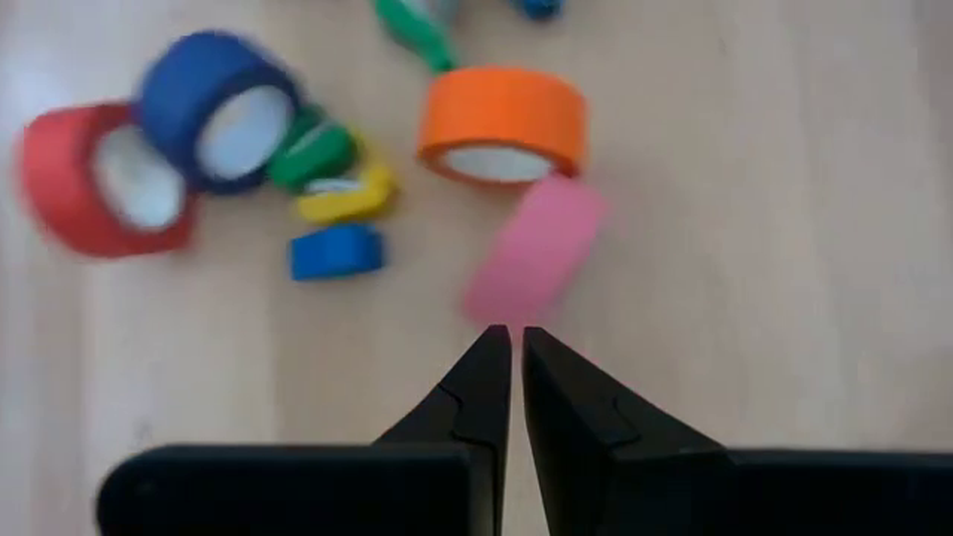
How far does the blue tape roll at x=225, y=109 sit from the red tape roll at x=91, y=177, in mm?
53 millimetres
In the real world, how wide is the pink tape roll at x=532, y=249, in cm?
2.6 centimetres
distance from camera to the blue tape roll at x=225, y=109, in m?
0.188 metres
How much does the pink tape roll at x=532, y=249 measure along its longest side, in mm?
55 millimetres
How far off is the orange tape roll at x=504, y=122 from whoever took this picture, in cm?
15.6 centimetres
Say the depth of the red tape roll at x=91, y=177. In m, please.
0.174 metres
